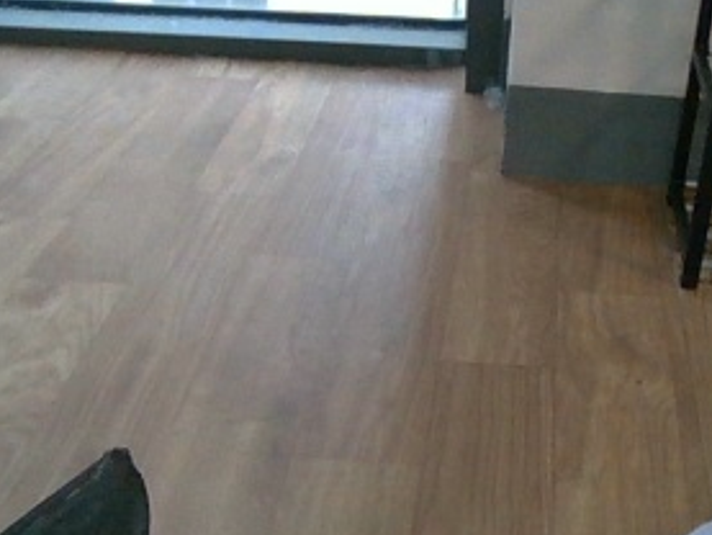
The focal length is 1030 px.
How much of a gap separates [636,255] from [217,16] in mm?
926

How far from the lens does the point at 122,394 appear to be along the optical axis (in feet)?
2.935

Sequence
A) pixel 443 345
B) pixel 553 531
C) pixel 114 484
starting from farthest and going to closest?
pixel 443 345
pixel 553 531
pixel 114 484

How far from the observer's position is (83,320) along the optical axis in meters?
0.994

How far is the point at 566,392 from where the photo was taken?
0.870 metres

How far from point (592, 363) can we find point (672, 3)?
0.436 metres

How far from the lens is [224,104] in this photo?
145.1 centimetres

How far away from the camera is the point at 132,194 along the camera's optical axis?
4.006 feet

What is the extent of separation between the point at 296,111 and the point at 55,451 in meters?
0.699

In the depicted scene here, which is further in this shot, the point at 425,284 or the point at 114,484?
the point at 425,284

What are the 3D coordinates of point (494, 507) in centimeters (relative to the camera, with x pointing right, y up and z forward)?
(10.4, -18.0, 76.3)

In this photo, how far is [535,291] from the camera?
1008 millimetres

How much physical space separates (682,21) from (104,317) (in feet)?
2.228

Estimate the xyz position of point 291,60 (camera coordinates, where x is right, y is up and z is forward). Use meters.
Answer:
(-0.097, 0.320, 1.607)

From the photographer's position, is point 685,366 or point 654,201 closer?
point 685,366

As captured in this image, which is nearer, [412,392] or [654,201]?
[412,392]

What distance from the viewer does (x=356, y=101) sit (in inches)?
57.24

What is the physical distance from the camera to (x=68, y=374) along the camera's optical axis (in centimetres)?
92.3

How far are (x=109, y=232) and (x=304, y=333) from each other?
0.983ft

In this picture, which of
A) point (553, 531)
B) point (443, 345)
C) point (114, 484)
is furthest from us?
point (443, 345)

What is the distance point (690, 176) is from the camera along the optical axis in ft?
3.812

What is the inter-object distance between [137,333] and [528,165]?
0.505 m

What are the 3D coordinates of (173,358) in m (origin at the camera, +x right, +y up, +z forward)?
(-0.160, -0.081, 0.934)
